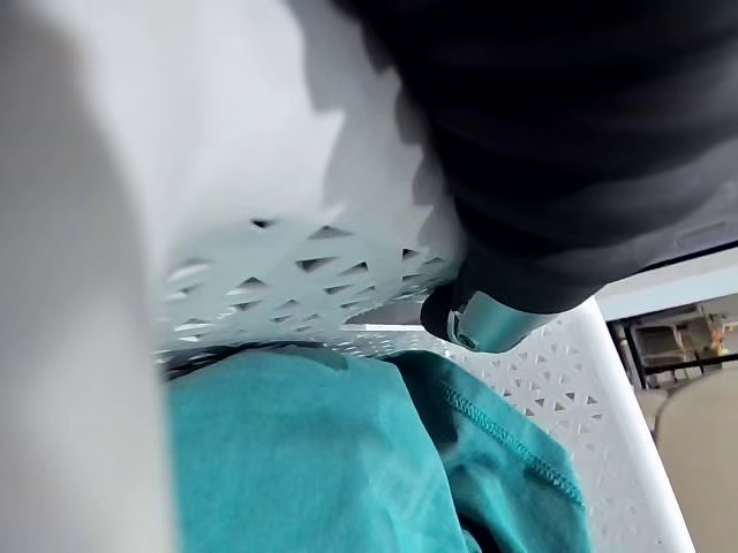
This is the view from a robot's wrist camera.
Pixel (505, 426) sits 0.155 m from the camera.
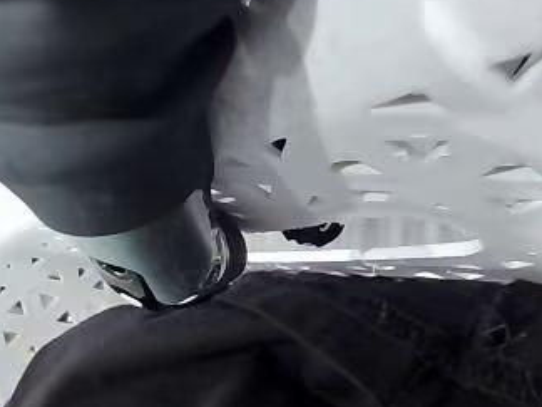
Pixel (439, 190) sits 0.078 m from the camera.
